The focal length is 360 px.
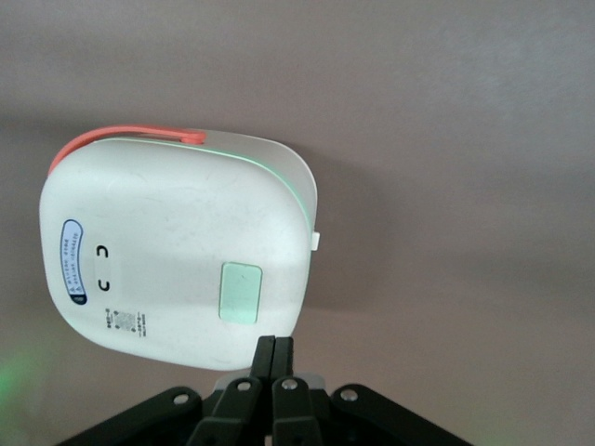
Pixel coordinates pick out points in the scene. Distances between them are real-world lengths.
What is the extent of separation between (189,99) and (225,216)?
0.712ft

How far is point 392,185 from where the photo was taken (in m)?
0.380

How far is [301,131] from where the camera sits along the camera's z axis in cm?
37.3

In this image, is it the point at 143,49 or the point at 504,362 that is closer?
the point at 143,49

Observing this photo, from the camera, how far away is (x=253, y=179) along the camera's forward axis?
0.715 ft

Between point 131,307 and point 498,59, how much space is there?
0.377 m

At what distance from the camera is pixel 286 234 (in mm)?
223

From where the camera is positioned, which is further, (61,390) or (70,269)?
(61,390)

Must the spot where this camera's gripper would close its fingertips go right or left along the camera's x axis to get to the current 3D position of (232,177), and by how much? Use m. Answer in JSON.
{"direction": "left", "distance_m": 0.032}

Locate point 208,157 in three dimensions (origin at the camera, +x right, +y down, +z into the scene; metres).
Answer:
(-0.057, -0.041, 0.221)

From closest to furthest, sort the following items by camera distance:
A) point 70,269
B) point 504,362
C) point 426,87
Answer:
1. point 70,269
2. point 426,87
3. point 504,362

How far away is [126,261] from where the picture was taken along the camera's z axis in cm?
23.1

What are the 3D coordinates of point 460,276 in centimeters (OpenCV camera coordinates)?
(18.0, 6.0, 40.4)

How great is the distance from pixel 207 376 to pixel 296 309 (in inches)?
12.42

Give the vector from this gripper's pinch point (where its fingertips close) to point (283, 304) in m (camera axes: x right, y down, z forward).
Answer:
(-0.003, 0.000, 0.084)

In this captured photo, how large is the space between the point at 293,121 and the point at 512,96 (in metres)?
0.213

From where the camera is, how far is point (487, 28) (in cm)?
32.4

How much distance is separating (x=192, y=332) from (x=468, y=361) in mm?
353

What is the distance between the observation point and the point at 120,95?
383 millimetres

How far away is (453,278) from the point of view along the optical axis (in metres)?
0.406

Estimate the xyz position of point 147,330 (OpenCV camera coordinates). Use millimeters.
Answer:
(-108, 74, 248)

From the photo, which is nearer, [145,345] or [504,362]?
[145,345]

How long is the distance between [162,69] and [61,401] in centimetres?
52.0

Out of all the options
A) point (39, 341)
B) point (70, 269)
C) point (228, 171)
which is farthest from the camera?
point (39, 341)

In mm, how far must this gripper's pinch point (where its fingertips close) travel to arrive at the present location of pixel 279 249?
78

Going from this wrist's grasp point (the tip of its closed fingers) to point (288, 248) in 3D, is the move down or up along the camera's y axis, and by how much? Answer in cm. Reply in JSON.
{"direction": "up", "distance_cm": 3.8}

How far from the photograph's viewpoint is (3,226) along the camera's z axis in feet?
1.483
